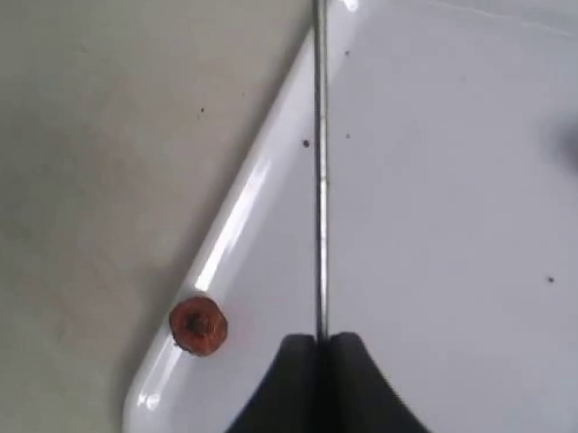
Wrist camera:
Depth to the tray at x=468, y=308, please. Answer in inches.
=> 8.9
Distance of the tray at x=468, y=308 relative to the date at x=200, y=327 (inches)?
=> 4.5
The surface at x=228, y=249 from the surface at x=124, y=157, distance (inches)?
=> 3.5
How far away does the date at x=200, y=327 sit from the point where this was shot (inches)?
=> 10.0
